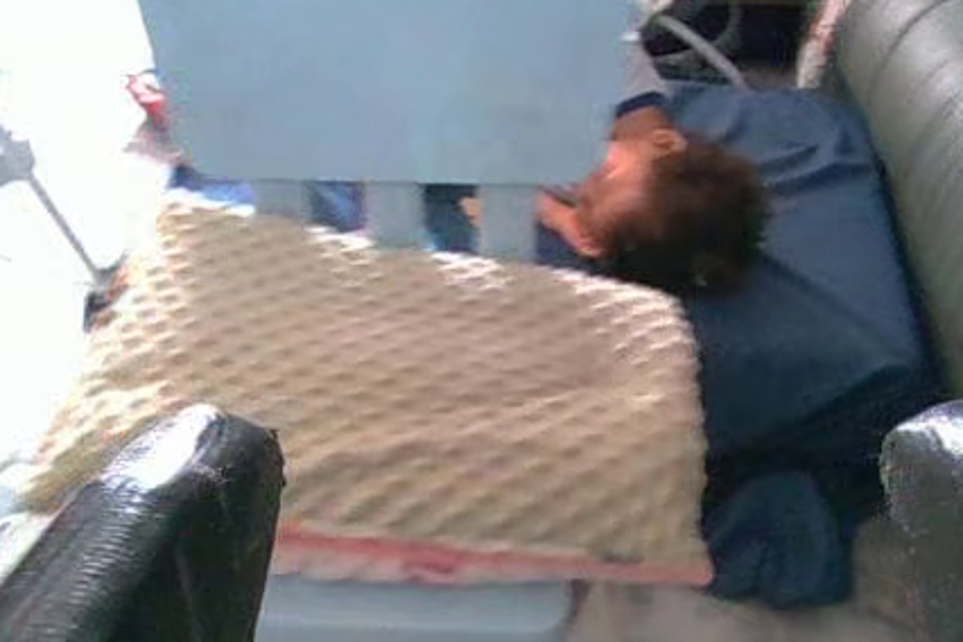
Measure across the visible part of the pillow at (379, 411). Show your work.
Physical span ≈ 41.2 cm
Edge pixels: (87, 357), (702, 472)
Apparent span = √((702 − 87)² + (472 − 357)²) = 626 px
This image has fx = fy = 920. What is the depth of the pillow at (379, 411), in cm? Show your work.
Distance from the camera = focal length × physical span ÷ apparent span = 920 × 41.2 ÷ 626 = 60.5 cm
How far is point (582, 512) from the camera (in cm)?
55.5
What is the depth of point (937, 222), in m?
0.92
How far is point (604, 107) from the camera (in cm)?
67.7
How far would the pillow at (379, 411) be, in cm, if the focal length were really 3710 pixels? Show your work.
Distance from the camera = focal length × physical span ÷ apparent span = 3710 × 41.2 ÷ 626 = 244.2 cm
